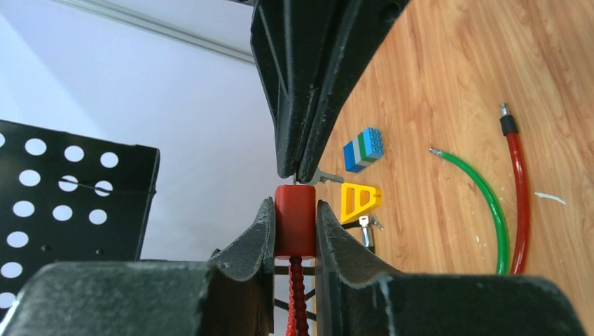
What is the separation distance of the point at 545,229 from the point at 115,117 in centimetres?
87.5

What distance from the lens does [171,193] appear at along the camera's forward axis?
75.5 centimetres

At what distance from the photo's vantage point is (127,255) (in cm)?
45.5

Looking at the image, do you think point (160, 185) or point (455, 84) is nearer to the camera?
point (455, 84)

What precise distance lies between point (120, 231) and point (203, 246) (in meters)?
0.32

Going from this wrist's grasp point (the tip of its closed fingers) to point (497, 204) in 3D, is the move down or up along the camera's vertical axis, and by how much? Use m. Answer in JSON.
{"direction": "down", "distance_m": 0.028}

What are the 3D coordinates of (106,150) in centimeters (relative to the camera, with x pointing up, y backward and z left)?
(2.9, -43.2, 28.1)

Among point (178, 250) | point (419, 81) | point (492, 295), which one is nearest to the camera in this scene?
point (492, 295)

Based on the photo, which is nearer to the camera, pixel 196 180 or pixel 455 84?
pixel 455 84

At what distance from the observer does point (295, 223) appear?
121 millimetres

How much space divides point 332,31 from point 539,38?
43.6cm

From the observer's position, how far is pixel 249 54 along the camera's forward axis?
963mm

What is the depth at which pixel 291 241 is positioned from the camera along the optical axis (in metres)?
0.12

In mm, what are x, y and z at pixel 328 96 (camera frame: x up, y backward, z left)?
(30, -122, -10)

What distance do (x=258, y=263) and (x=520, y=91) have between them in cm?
47.1

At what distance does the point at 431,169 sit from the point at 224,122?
23.22 inches

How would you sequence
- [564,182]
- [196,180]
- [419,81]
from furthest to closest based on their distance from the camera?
1. [196,180]
2. [419,81]
3. [564,182]

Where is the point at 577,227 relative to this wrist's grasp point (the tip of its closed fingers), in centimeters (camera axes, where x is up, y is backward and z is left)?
(-4.5, -18.0, -30.4)

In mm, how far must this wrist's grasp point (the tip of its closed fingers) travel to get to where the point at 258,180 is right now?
732

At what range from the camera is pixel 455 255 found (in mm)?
453

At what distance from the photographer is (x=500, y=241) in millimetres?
391

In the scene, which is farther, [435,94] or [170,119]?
[170,119]

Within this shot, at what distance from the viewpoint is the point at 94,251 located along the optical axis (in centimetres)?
44.1

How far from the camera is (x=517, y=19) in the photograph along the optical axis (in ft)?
1.41

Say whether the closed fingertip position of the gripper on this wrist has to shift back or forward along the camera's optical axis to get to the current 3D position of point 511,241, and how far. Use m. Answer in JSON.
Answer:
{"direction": "forward", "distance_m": 0.238}

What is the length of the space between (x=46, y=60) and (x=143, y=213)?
0.56 metres

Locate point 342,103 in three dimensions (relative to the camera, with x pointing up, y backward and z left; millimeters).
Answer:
(28, -125, -17)
